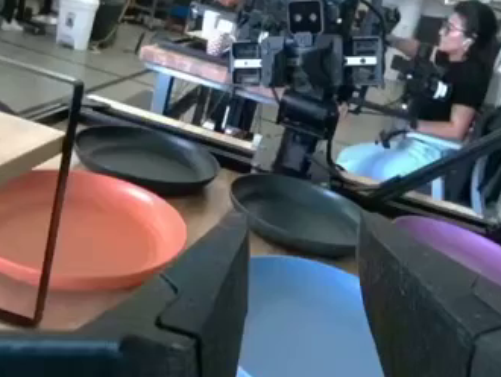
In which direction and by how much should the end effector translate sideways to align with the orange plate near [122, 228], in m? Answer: Left by 0.16 m
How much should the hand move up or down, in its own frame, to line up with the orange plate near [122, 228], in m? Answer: Down by 0.19 m
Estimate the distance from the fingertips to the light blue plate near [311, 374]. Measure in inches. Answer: 12 in
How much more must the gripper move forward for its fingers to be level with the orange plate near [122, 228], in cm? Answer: 34 cm
